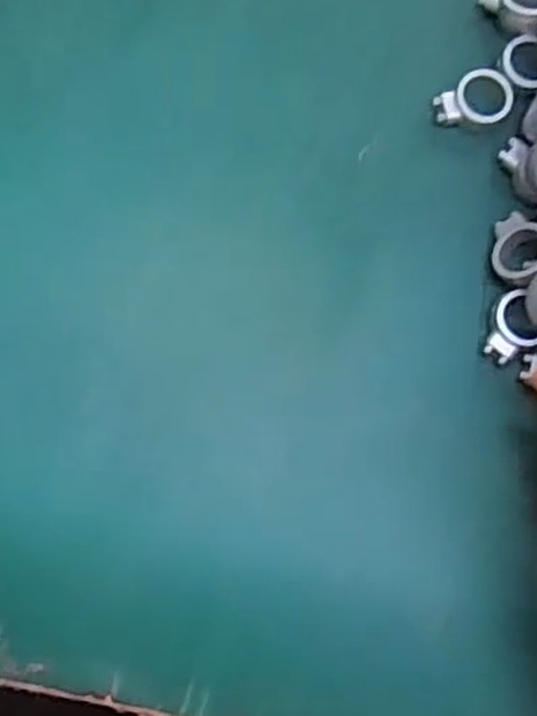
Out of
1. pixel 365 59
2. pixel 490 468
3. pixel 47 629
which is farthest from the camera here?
pixel 365 59

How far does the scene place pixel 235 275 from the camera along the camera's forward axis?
34.3cm

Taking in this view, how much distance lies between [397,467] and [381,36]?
198 mm

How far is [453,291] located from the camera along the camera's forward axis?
354 millimetres

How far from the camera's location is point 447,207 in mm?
366

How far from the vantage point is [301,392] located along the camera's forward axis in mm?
336

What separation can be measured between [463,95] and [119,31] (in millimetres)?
155

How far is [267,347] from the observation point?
33.9 cm

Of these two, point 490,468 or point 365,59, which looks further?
point 365,59

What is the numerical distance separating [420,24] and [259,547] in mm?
251

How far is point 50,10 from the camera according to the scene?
361mm

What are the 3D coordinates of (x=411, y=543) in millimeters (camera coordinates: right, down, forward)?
(60, 79, 328)

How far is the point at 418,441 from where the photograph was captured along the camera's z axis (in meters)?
0.334

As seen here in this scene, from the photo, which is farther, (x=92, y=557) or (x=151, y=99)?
(x=151, y=99)

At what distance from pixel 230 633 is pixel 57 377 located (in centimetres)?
12.8

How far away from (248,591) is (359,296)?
135 millimetres

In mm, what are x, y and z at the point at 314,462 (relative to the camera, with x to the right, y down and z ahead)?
(19, 45, 332)

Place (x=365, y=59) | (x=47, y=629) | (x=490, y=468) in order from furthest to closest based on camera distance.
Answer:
(x=365, y=59)
(x=490, y=468)
(x=47, y=629)

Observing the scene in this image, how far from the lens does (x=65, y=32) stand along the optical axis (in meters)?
0.359

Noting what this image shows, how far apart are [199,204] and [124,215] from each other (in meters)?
0.033

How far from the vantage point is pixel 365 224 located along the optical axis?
357 mm

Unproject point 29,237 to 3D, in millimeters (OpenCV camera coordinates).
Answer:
(-101, -50, 333)

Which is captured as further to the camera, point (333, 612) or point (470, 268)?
point (470, 268)
